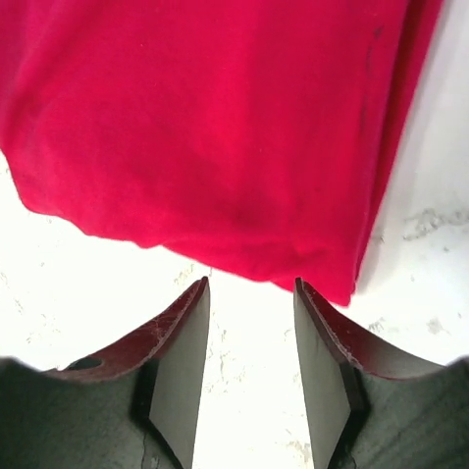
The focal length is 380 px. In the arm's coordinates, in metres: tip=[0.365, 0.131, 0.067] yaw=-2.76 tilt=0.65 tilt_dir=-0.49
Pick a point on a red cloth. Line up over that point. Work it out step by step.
Red cloth: at (221, 131)
Where the gripper would land: (290, 248)
Offset right in the image ≈ -0.033 m
Offset up in the image ≈ 0.054 m
Image right, in the arm's axes = (cos(yaw), sin(yaw)) = (cos(-2.76), sin(-2.76)) = (-0.928, -0.372)
Image up, in the arm's axes = (-sin(yaw), cos(yaw)) = (0.372, -0.928)
Move = offset right × image right + offset up × image up = -0.033 × (-0.928, -0.372) + 0.054 × (0.372, -0.928) = (0.051, -0.038) m
New position = tip + move = (0.365, 0.131) + (0.051, -0.038) = (0.416, 0.093) m
Length of the move = √(0.051² + (-0.038)²) = 0.064 m
Lined up to begin with (within 0.02 m)? 0.064 ≥ 0.02, so no
